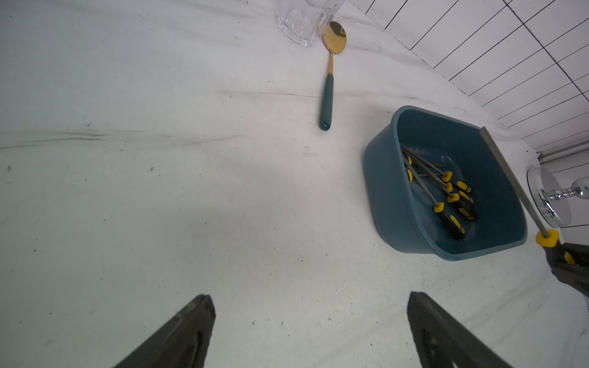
Operator: How far ahead of the fingertips is the spoon at (x=334, y=35), measured along the gripper's pointing direction?
Robot: 300 mm
Operator: Please report the left/right offset of the spoon at (x=334, y=35) from the gripper.
Robot: right 44 mm
Operator: On the wrist camera, does the arm need to shift up or down to be pointed dead at the spoon at (x=334, y=35)?
Robot: up
